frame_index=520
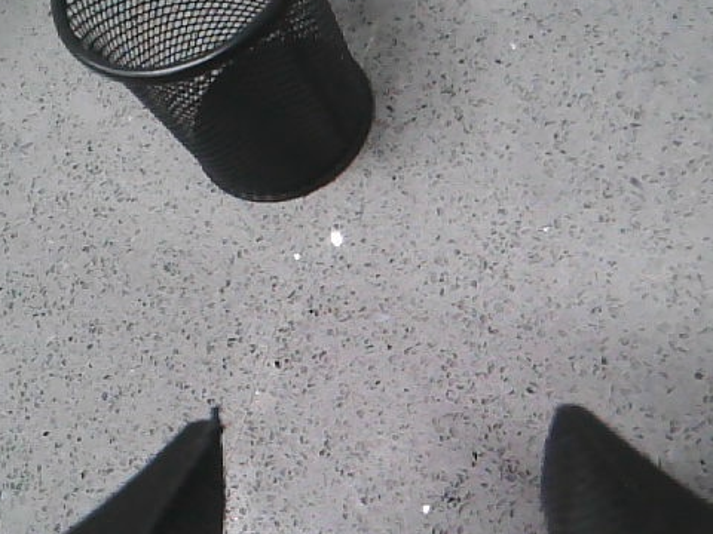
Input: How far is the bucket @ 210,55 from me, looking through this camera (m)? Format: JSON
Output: {"answer_m": 0.219}
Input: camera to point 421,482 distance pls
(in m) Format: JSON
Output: {"answer_m": 0.255}
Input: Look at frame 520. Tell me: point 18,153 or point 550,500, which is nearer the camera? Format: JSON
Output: {"answer": "point 550,500"}
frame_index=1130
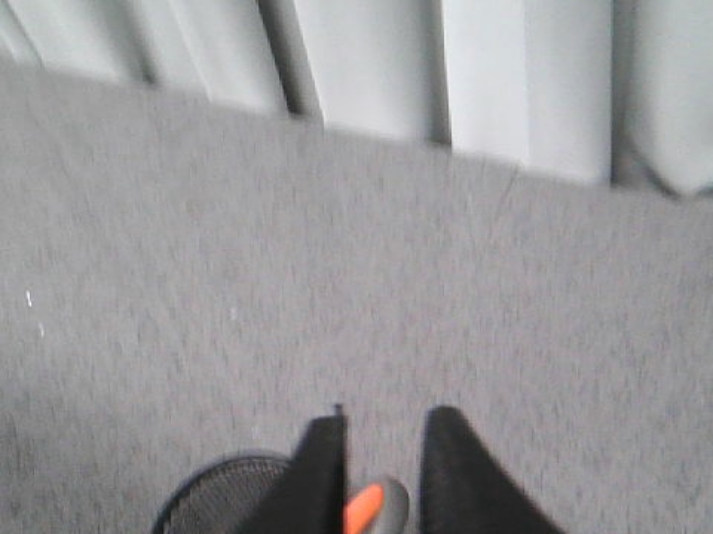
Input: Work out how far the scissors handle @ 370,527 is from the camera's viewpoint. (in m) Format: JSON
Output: {"answer_m": 0.272}
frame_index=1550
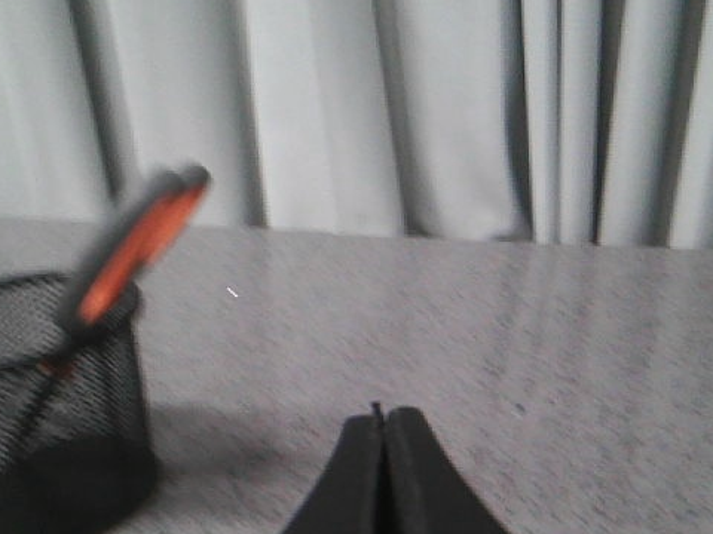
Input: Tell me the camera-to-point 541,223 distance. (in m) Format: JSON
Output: {"answer_m": 0.637}
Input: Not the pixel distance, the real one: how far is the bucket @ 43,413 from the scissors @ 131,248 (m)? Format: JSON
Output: {"answer_m": 0.088}
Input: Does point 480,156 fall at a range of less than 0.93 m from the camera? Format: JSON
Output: {"answer": true}
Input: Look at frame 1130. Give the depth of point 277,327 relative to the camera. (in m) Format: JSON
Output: {"answer_m": 0.514}
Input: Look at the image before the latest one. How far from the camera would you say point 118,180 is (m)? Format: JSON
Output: {"answer_m": 0.631}
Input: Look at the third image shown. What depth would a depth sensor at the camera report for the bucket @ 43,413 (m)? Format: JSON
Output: {"answer_m": 0.288}
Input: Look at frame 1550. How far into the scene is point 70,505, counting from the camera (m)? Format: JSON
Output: {"answer_m": 0.310}
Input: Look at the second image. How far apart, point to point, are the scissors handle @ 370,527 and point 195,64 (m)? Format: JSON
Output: {"answer_m": 0.481}
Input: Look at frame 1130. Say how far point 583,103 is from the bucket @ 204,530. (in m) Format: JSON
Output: {"answer_m": 0.377}
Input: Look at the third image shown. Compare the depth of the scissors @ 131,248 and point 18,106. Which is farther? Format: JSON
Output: {"answer": "point 18,106"}
